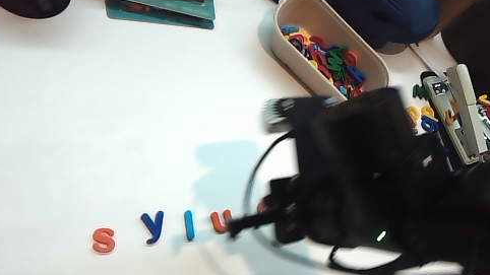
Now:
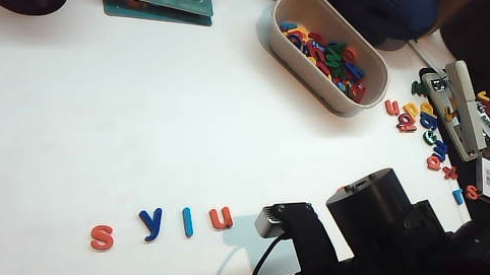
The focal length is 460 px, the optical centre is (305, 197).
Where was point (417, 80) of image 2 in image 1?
[418, 84]
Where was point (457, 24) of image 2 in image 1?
[459, 28]
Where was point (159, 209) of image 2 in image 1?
[160, 212]
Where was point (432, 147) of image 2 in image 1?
hidden
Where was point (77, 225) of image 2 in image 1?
[79, 228]
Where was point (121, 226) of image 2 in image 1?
[123, 229]
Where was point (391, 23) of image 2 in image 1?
[393, 27]
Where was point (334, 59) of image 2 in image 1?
[336, 62]
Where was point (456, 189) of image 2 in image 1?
hidden
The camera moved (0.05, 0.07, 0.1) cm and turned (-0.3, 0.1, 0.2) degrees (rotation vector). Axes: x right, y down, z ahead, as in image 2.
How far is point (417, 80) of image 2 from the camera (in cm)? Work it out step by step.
Same point in image 1: (418, 84)
Lens distortion: small
Corrected for the turn = (418, 84) rotated by (0.3, -0.1, -0.2) degrees = (417, 81)
Parallax in y = 81 - 80 = 1 px, too small to triangulate
Depth ≈ 77.4 cm
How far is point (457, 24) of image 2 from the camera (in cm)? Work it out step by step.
Same point in image 1: (459, 28)
Lens distortion: small
Corrected for the turn = (459, 28) rotated by (0.3, -0.1, -0.2) degrees = (458, 25)
Parallax in x = 458 - 457 = 1 px, too small to triangulate
Depth ≈ 83.6 cm
